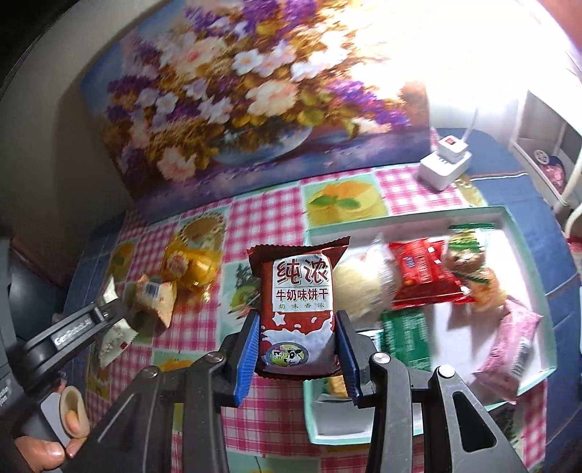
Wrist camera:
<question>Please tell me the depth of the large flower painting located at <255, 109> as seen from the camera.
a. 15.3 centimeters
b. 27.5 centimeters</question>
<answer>b</answer>
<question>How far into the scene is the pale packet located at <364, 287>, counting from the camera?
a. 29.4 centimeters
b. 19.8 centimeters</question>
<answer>b</answer>
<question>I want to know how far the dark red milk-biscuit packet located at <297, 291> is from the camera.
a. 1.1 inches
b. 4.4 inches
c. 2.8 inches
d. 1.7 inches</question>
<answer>b</answer>
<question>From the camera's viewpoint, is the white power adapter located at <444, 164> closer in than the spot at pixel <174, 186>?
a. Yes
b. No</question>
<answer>a</answer>
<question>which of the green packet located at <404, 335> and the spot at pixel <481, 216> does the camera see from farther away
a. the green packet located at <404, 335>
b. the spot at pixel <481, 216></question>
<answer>b</answer>
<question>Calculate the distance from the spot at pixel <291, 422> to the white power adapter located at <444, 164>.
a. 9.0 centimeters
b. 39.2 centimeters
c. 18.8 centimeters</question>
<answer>b</answer>
